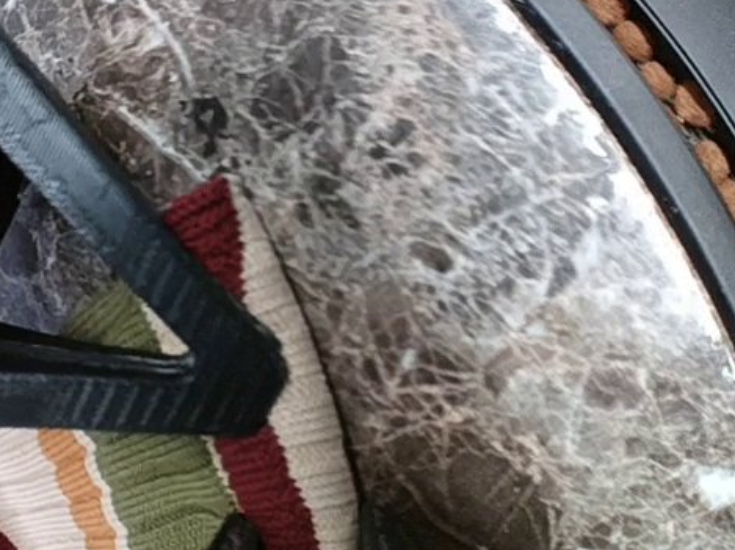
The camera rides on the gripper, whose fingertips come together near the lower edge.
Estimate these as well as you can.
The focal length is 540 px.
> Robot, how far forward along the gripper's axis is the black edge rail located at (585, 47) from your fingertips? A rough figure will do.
1 in
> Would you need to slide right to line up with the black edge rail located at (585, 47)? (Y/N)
Y
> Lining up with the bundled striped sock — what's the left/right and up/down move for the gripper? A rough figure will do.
left 3 in / down 1 in
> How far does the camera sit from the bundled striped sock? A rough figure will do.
5 in
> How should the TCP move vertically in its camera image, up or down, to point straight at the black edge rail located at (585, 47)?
up
